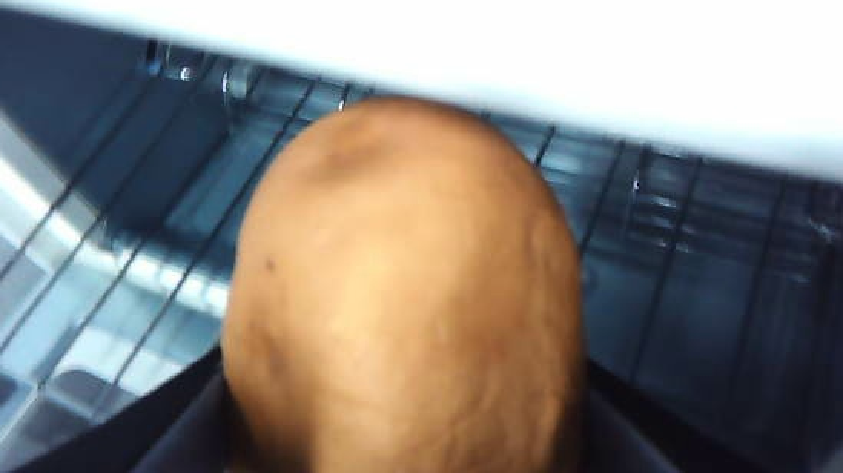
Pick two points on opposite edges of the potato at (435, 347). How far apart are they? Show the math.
Physical span ≈ 5.5 cm
Endpoints: (223, 347), (582, 347)
Apparent span = 582 - 223 = 359 px
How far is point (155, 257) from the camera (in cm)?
26.8
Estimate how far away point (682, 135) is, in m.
0.070
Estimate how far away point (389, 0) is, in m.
0.072
